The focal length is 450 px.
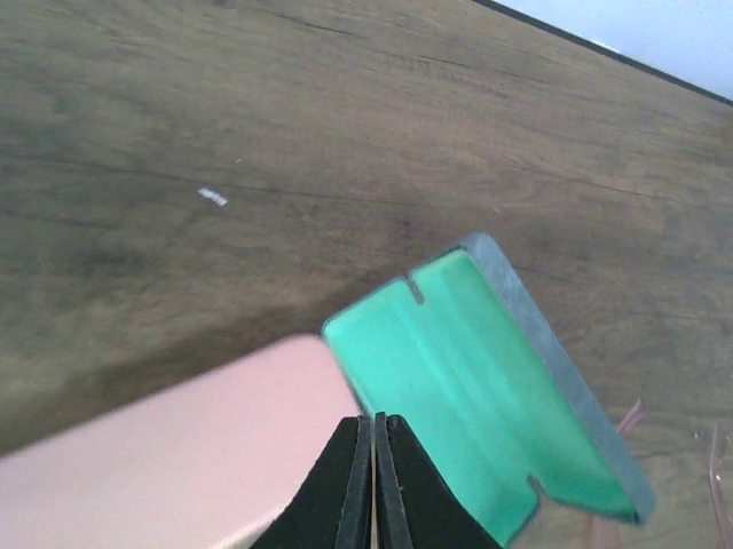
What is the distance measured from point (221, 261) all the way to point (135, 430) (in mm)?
97

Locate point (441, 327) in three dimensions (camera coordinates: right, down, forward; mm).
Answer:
(42, 29, 268)

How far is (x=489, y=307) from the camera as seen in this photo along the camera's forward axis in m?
0.223

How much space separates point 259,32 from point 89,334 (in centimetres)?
21.8

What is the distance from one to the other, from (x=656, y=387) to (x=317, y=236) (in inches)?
11.98

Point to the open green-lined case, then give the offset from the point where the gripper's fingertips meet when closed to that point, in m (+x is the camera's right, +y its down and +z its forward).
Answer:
(470,389), offset (0.059, 0.032, 0.173)

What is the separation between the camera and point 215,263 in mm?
240

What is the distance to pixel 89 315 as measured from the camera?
208 mm

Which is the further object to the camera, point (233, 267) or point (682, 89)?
point (682, 89)

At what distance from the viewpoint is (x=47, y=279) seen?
0.205m

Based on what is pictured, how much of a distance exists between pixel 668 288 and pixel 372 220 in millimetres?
301

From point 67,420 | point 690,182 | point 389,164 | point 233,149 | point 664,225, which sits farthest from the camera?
point 690,182

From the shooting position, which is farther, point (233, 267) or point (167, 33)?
point (167, 33)

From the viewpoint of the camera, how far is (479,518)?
0.262 m

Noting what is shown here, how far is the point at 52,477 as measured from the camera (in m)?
0.161

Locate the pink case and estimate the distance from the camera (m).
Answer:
(172, 458), 0.178 m

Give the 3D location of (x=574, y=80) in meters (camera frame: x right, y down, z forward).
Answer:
(0.204, -0.199, 0.446)

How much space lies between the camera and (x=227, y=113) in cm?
26.9

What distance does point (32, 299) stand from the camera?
0.200 meters
